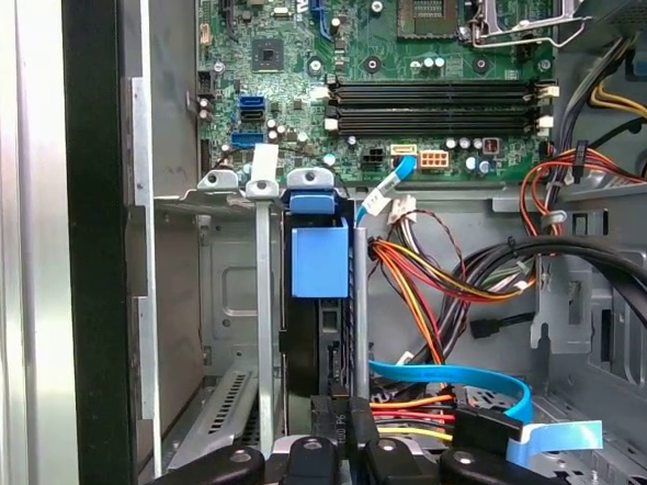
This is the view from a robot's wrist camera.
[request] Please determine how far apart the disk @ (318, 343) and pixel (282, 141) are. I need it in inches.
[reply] approx. 6.9 in
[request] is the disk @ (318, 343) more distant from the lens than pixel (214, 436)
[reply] no
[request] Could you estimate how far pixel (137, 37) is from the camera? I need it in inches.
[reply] approx. 5.9 in
